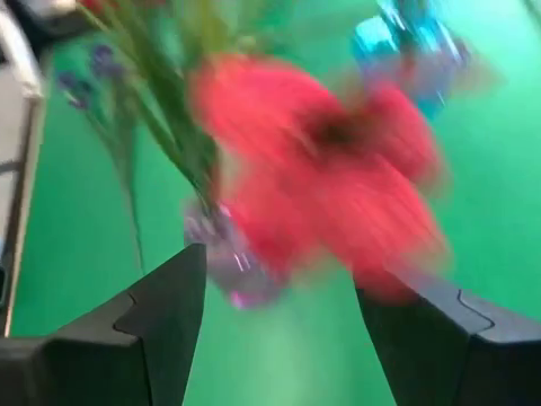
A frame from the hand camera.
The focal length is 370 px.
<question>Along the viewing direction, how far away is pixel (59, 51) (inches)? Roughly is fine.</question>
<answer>Pixel (59, 51) is at a depth of 23in.</answer>
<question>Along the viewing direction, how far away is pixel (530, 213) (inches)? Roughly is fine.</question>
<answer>Pixel (530, 213) is at a depth of 12in.</answer>
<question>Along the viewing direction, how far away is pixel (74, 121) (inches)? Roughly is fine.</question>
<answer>Pixel (74, 121) is at a depth of 20in.</answer>
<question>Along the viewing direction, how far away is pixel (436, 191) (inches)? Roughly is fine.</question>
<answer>Pixel (436, 191) is at a depth of 13in.</answer>
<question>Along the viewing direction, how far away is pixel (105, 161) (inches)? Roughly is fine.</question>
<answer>Pixel (105, 161) is at a depth of 18in.</answer>
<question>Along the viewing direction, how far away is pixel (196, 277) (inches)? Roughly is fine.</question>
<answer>Pixel (196, 277) is at a depth of 3in.</answer>
